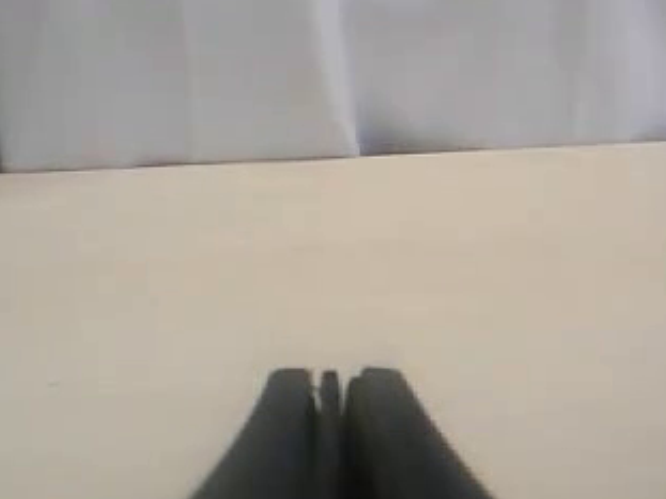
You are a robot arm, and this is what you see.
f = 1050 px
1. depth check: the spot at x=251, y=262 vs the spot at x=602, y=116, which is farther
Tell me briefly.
Looks like the spot at x=602, y=116.
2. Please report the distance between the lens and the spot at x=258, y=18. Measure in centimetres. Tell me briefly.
67 cm.
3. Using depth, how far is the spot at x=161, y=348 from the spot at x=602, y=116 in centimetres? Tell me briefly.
About 35 cm.
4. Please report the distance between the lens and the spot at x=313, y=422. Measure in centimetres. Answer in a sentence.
It's about 10 cm away.
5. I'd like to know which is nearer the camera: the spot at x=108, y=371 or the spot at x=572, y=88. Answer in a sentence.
I'd say the spot at x=108, y=371.
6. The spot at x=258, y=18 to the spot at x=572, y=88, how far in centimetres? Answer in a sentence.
My estimate is 21 cm.
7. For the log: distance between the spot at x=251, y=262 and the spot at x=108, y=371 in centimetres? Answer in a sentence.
I'd say 12 cm.
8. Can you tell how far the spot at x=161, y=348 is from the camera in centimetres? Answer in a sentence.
I'd estimate 52 cm.
